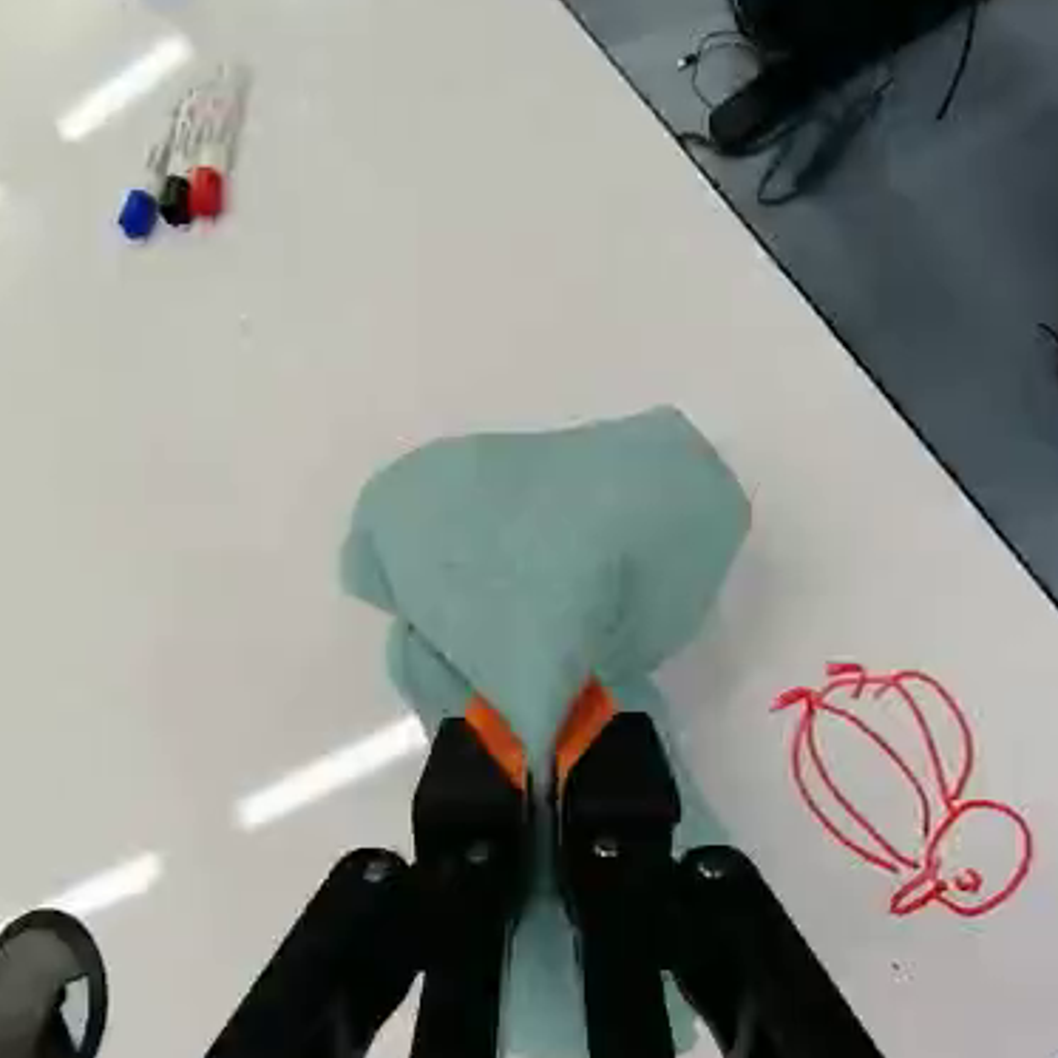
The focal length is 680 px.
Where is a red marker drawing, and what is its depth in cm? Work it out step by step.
Location: (909, 789)
Endpoints: (826, 835), (976, 749)
Span in the image = sqrt((976 - 826)^2 + (835 - 749)^2) = 173 px
Actual span ≈ 6.4 cm
Distance from the camera = focal length * actual span / span in the image = 680 * 6.4 / 173 = 25.2 cm
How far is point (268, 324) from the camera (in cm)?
40.4
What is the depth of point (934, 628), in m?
0.267
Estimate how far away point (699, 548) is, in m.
0.196
